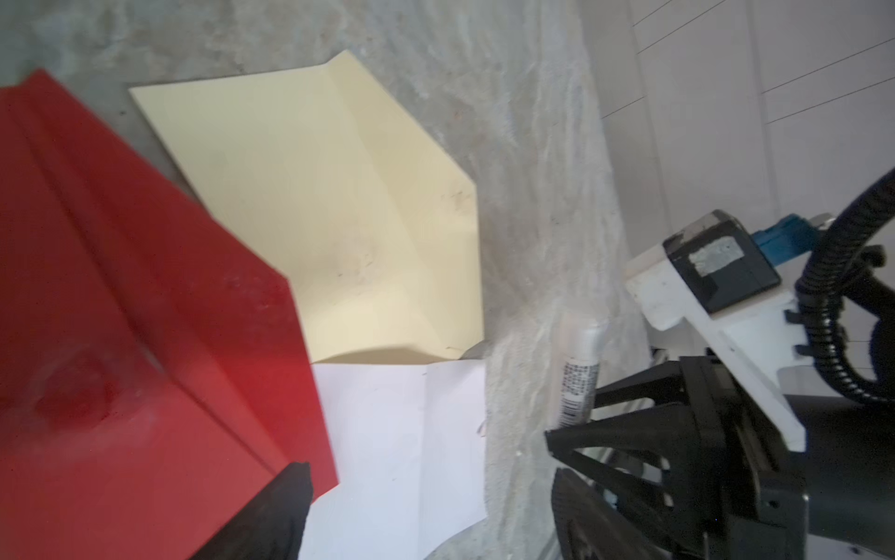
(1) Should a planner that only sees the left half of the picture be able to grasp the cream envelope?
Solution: Yes
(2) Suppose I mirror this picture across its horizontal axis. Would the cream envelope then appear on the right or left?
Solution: Left
